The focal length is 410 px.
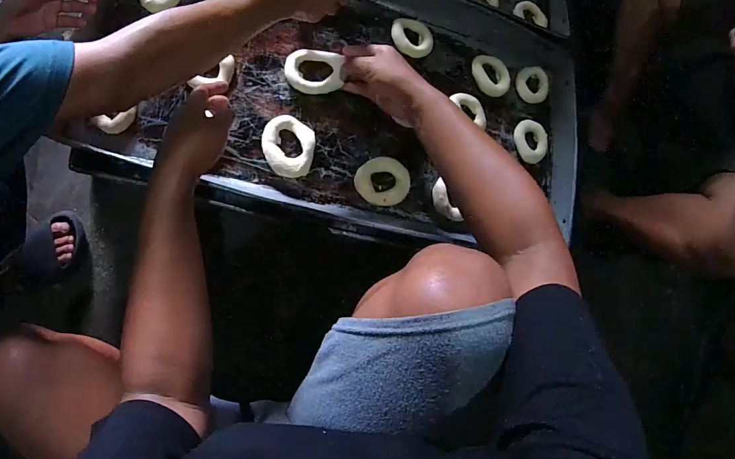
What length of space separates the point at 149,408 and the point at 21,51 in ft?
1.093

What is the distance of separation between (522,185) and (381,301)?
18.9cm

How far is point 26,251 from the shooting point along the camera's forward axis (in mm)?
504

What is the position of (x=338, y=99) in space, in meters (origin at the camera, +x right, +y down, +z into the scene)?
(-0.039, -0.188, 0.574)

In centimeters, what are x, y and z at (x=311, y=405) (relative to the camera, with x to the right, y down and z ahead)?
(-5.6, 19.9, 42.8)

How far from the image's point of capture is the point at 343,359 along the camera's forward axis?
0.375 m

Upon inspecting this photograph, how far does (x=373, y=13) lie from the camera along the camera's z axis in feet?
1.958

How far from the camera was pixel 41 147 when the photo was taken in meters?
0.566

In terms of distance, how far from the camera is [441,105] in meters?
0.446

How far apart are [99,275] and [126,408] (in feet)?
1.283

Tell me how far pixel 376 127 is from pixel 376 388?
14.90 inches

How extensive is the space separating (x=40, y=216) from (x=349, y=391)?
0.634 m

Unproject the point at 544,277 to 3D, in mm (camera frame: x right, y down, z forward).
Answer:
(165, 46, 353)

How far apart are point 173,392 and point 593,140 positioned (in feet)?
2.734

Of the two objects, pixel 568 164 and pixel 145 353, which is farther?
pixel 568 164

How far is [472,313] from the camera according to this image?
0.986 ft

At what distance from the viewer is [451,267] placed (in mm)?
323

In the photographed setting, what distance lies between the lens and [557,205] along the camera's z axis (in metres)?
0.644

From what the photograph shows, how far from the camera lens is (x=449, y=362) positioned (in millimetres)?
305

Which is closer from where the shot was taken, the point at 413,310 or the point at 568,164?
the point at 413,310
